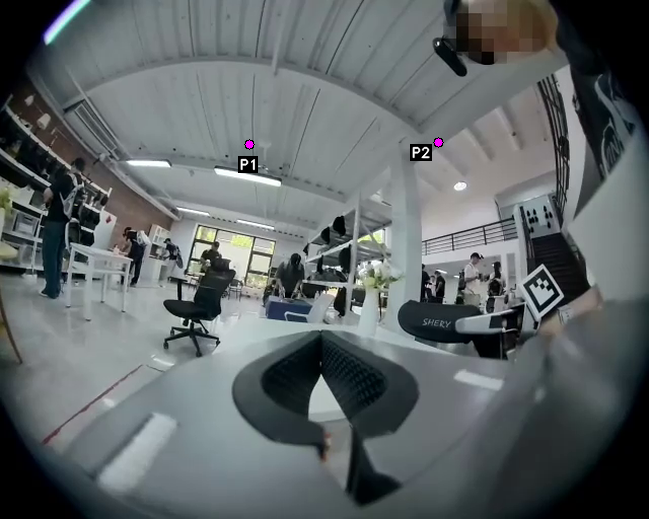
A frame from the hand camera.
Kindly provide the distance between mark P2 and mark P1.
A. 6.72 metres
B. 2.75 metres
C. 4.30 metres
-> B
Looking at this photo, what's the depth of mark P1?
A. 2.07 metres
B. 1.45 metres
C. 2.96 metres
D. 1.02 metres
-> A
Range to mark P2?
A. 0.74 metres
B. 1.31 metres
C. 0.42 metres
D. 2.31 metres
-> B
